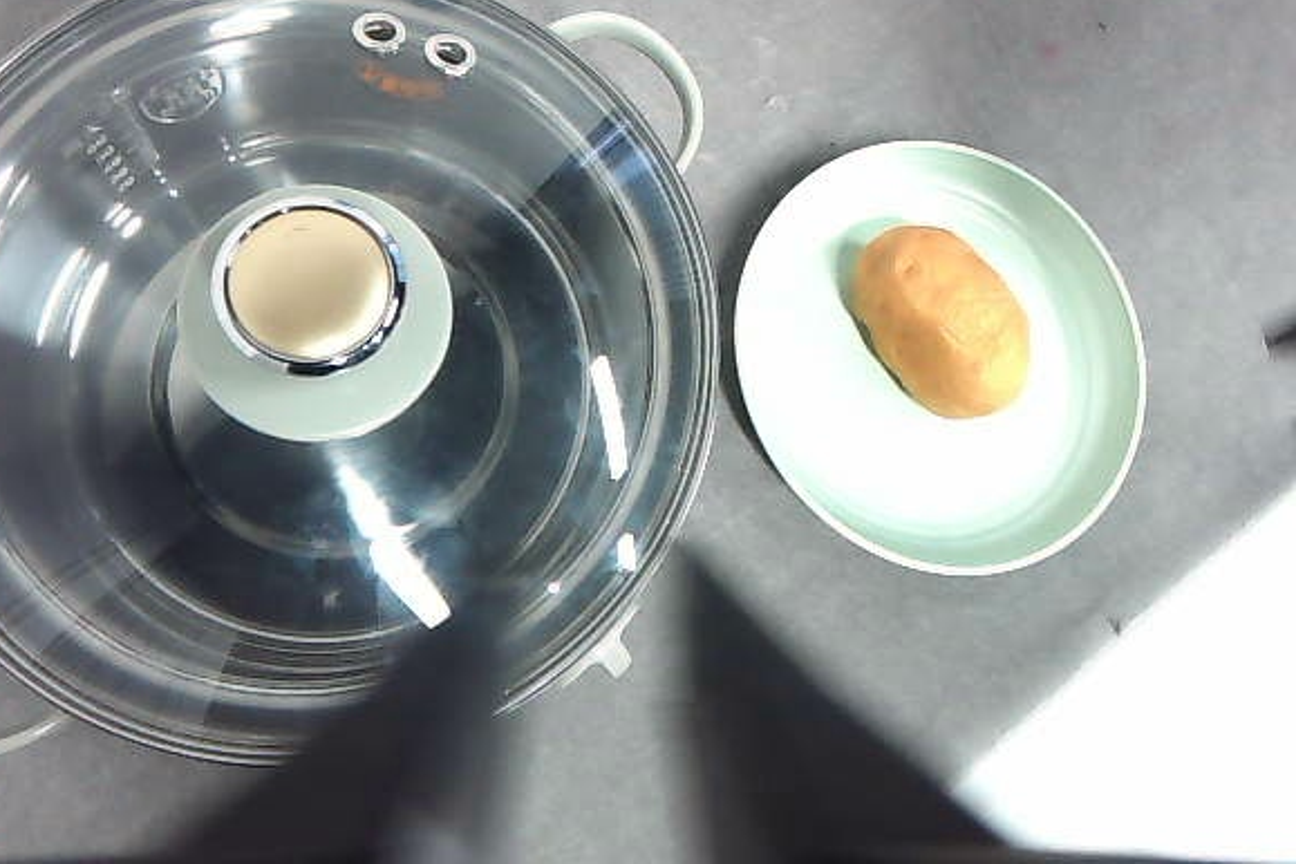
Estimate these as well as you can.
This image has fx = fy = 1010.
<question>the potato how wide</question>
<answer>6.3 centimeters</answer>
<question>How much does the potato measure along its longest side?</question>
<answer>9.2 centimeters</answer>
